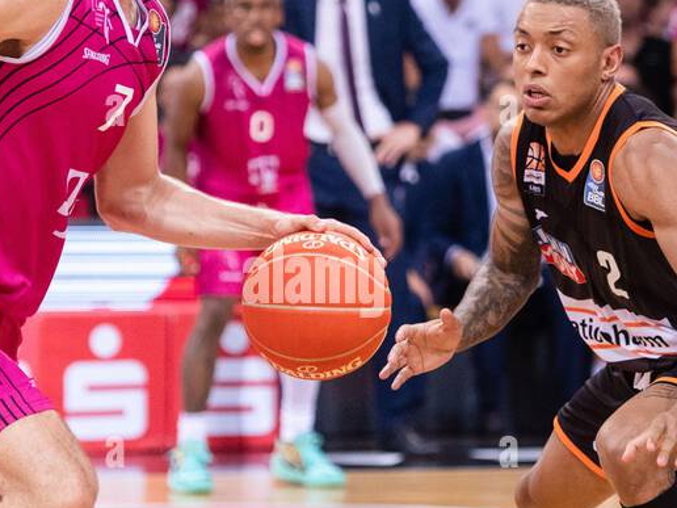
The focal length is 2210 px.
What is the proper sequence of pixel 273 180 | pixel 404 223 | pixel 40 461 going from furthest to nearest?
pixel 404 223
pixel 273 180
pixel 40 461

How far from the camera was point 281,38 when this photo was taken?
10344mm

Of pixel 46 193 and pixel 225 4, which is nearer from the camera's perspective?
pixel 46 193

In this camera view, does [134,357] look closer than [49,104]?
No

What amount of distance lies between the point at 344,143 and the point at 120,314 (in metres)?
1.61

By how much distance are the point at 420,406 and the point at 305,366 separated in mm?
7392

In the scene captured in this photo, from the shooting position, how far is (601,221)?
516 centimetres

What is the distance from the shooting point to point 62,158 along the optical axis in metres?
4.55

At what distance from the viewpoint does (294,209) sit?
10.2 metres

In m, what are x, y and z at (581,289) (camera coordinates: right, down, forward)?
(0.59, 0.09, 5.35)

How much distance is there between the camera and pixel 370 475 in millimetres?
10811

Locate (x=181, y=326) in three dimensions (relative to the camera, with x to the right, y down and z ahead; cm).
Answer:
(-81, 37, 1147)

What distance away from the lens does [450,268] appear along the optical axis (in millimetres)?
12218

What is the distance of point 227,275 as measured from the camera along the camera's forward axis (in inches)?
400

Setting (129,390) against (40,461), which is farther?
(129,390)

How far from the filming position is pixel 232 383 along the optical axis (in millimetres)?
11750

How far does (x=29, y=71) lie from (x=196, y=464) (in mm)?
5534

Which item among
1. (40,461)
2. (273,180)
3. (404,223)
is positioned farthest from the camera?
(404,223)

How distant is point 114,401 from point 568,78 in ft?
21.8

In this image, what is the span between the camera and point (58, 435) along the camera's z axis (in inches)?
169

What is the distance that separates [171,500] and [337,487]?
2.97 ft

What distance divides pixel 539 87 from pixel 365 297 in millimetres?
623

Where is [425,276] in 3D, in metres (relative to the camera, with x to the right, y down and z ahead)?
(0.48, 0.12, 12.27)
